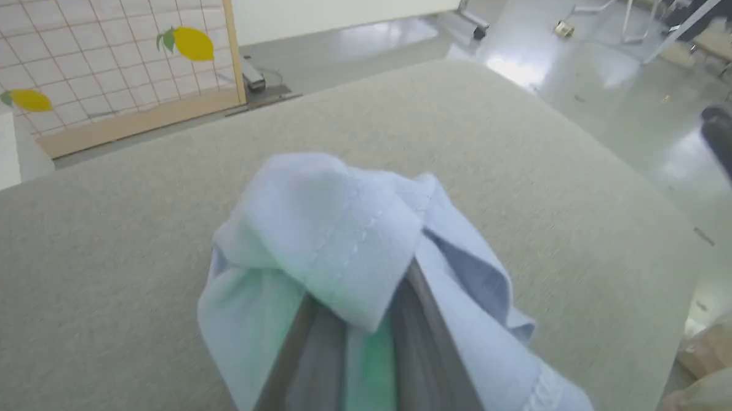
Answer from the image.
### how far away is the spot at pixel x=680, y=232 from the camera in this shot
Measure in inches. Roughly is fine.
Roughly 14 in from the viewpoint.

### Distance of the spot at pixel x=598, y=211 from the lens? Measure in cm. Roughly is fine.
The spot at pixel x=598, y=211 sits about 35 cm away.

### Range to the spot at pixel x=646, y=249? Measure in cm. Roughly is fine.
33 cm or so.

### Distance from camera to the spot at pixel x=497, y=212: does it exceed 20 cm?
Yes.

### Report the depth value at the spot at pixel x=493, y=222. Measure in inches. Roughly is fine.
12 in from the camera.

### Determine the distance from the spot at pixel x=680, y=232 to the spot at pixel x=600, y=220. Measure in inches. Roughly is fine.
Around 5 in, point to point.

